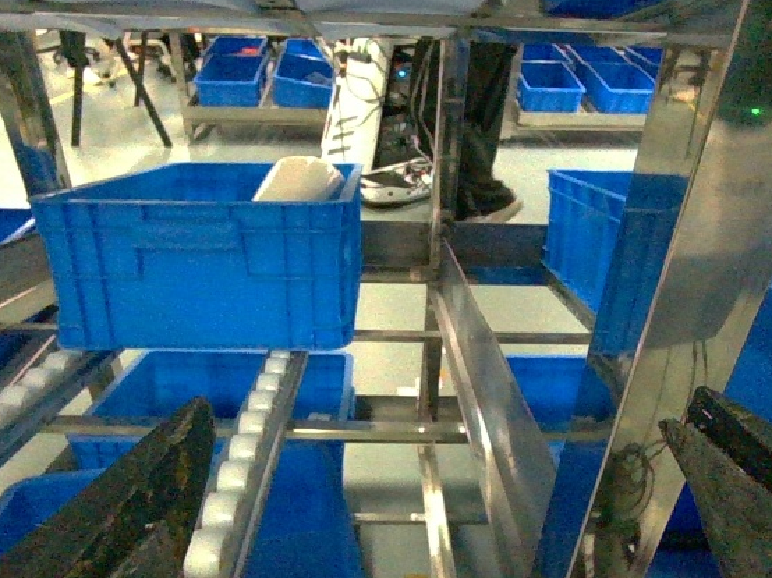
**Range to the roller track @ (244, 458)? [mm]**
448 millimetres

**Is the roller track @ (244, 458) left or right of the gripper, and by how much? [mm]**
left 132 millimetres

